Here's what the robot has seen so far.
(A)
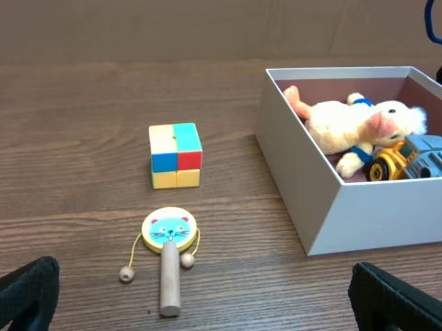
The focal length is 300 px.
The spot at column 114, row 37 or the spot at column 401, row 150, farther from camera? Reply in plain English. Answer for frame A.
My answer is the spot at column 114, row 37.
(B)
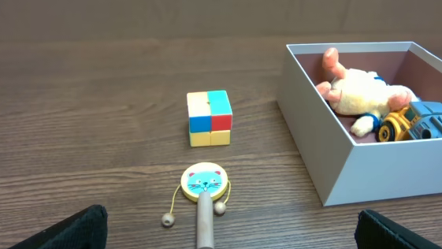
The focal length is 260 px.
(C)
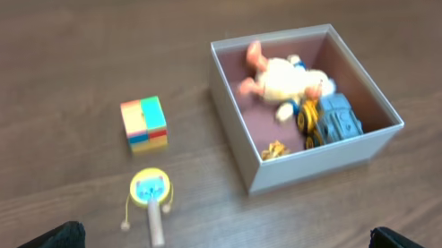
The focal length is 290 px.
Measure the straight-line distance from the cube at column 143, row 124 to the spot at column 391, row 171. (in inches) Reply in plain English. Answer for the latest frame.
Straight line: 13.9 in.
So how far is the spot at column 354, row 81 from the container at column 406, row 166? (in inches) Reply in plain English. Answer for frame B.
That's roughly 5.6 in.
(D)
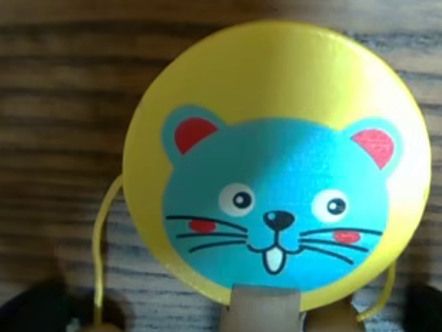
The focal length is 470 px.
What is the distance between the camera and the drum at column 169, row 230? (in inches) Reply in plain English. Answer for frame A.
Roughly 10.5 in.
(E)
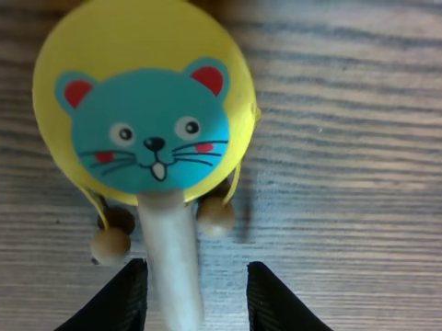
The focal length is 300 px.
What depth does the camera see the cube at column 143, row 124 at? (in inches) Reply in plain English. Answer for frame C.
Roughly 14.6 in.
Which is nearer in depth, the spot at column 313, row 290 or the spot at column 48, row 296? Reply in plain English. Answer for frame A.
The spot at column 48, row 296 is closer to the camera.
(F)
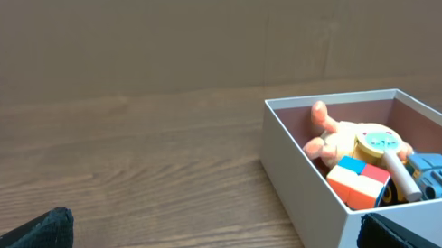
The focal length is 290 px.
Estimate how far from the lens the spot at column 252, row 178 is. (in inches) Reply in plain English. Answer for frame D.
2.9 in from the camera.
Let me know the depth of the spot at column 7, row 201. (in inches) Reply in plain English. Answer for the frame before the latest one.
3.5 in or so.
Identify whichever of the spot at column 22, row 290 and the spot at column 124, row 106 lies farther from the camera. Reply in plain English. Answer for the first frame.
It would be the spot at column 124, row 106.
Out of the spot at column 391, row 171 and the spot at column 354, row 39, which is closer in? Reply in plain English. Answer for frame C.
It's the spot at column 391, row 171.
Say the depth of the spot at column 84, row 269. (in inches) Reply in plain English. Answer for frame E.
Estimated at 4.2 in.
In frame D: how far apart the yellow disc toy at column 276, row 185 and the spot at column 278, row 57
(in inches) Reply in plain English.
About 0.8 in apart.
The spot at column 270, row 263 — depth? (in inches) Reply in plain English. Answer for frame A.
It's about 10.3 in away.
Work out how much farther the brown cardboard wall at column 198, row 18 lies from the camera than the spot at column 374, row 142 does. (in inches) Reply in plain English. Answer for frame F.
8.5 in behind.
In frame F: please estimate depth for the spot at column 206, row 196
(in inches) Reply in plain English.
Looks like 13.8 in.
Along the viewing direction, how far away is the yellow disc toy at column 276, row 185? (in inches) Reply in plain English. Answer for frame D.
Looks like 2.9 in.
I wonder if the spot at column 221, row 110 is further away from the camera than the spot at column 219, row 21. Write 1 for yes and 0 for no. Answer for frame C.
0
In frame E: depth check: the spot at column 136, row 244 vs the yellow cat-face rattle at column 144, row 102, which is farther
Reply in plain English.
It's the spot at column 136, row 244.
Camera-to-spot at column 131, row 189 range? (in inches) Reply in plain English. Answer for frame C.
14.3 in from the camera.
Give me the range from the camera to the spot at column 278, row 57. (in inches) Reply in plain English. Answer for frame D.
Close to 2.7 in.
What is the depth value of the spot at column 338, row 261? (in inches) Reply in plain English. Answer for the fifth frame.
Roughly 4.5 in.
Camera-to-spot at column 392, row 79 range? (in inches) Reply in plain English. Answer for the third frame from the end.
Roughly 2.7 in.
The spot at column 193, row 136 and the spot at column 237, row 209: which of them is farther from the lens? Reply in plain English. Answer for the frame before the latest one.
I think the spot at column 237, row 209.
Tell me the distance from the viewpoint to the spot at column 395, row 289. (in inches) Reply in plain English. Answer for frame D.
Roughly 3.7 in from the viewpoint.
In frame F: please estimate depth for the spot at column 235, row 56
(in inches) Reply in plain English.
Estimated at 23.6 in.
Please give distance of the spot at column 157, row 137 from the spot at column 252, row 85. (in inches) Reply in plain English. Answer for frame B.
Estimated: 7.2 in.
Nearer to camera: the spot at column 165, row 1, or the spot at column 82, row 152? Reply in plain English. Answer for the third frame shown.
That would be the spot at column 82, row 152.
